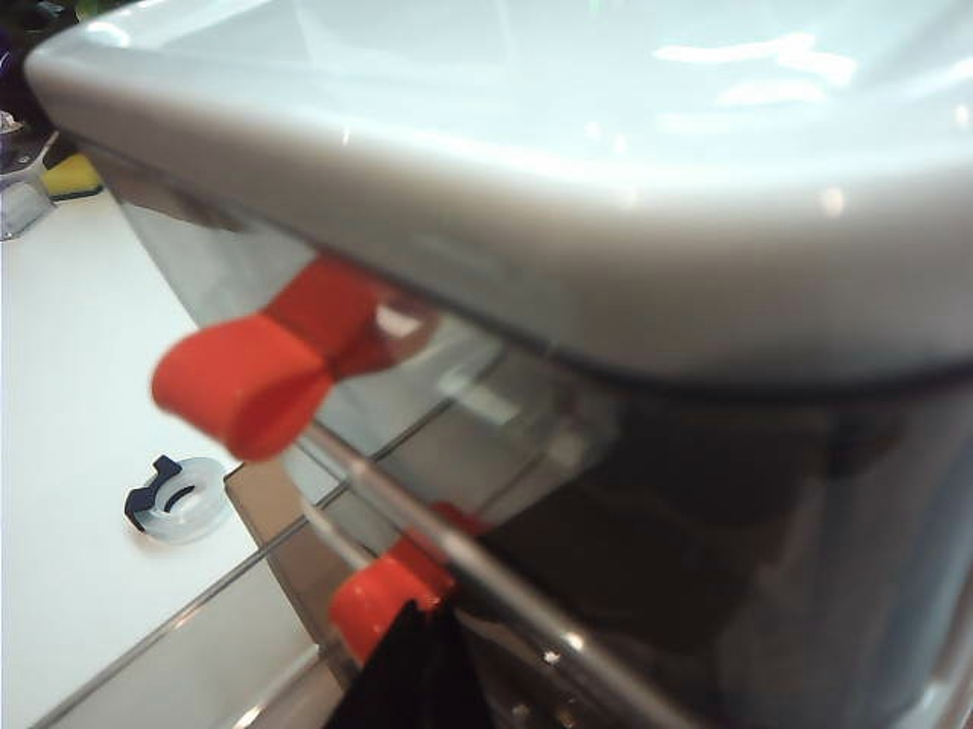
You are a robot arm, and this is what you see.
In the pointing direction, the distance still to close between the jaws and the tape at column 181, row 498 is 221 mm.
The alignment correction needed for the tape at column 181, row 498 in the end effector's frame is 168 mm left and 182 mm down.
